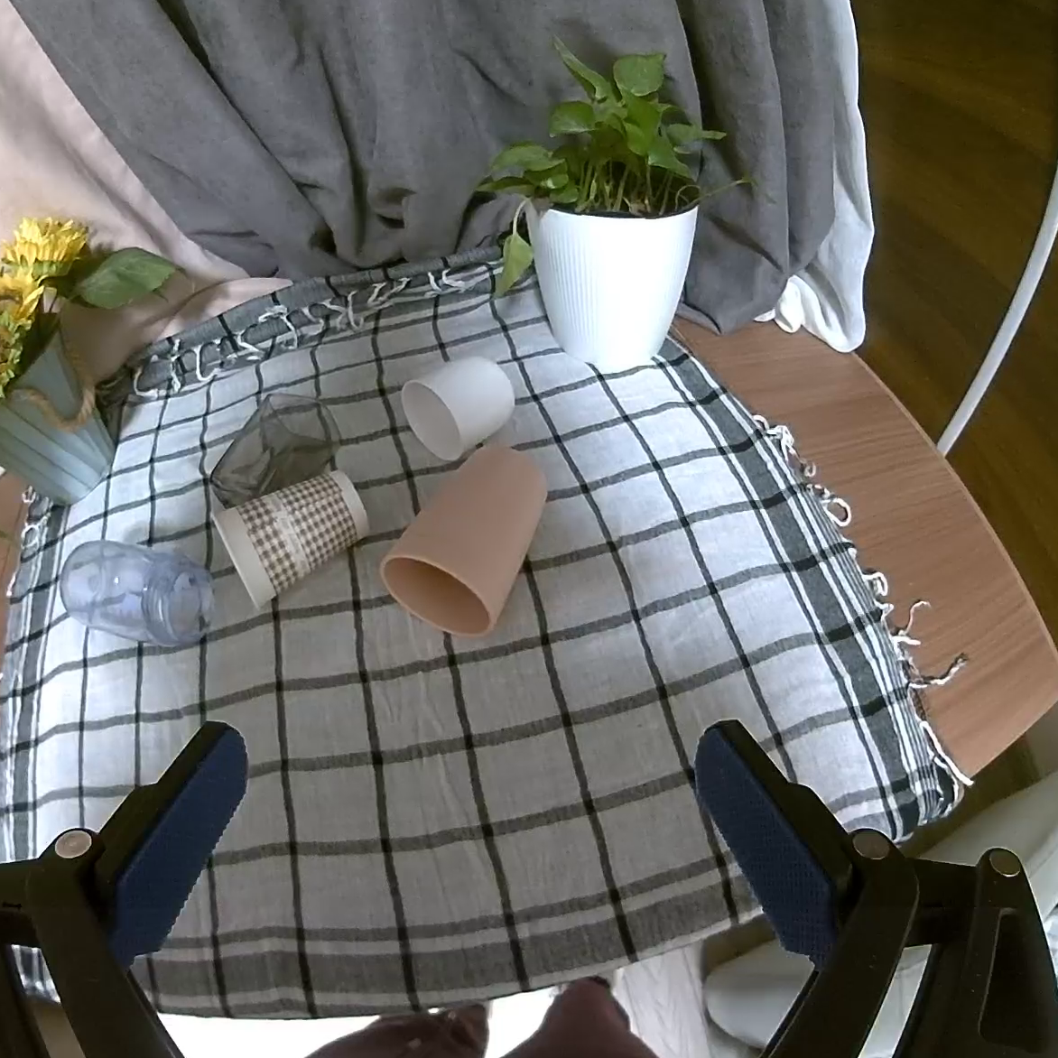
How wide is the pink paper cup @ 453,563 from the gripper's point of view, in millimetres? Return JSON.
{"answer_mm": 66}
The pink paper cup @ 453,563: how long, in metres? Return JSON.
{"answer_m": 0.123}
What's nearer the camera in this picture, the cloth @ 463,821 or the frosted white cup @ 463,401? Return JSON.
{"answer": "cloth"}
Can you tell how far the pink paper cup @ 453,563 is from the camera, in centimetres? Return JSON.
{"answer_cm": 29.8}
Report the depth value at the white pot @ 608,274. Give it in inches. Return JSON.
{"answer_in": 14.8}
